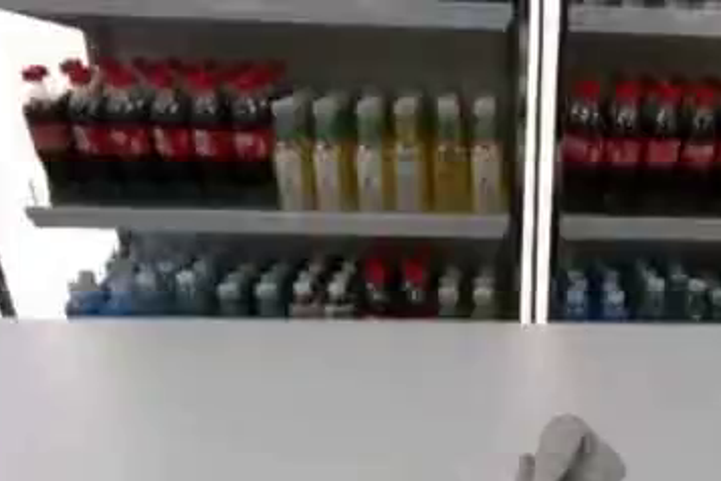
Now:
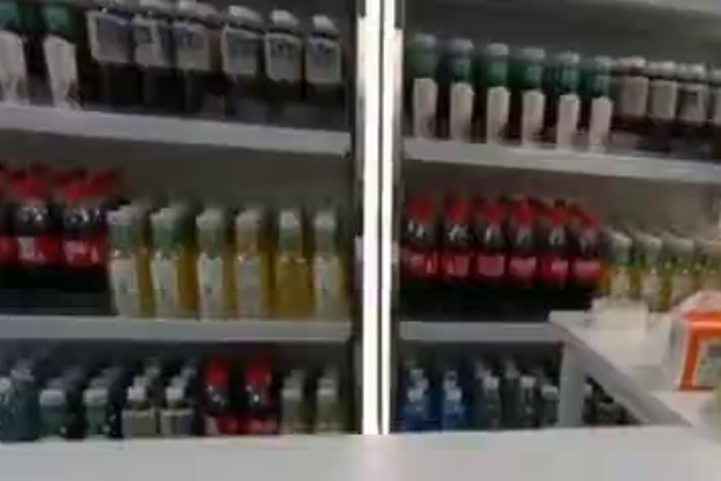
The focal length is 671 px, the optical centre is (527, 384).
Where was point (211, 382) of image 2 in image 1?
[370, 279]
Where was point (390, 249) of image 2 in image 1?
[553, 136]
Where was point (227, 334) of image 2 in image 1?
[385, 229]
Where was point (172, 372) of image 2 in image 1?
[334, 269]
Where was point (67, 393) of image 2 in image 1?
[241, 286]
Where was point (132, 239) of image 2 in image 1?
[295, 130]
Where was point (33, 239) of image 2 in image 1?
[206, 133]
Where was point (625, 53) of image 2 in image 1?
out of view
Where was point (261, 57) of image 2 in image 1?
out of view
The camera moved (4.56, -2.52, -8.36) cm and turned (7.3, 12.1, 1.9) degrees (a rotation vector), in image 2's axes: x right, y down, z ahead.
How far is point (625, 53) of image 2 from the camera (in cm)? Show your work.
Same point in image 1: out of view, so can't triangulate
Depth ~ 165.7 cm
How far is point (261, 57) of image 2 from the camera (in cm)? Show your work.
Same point in image 1: out of view, so can't triangulate
Depth ~ 121.7 cm
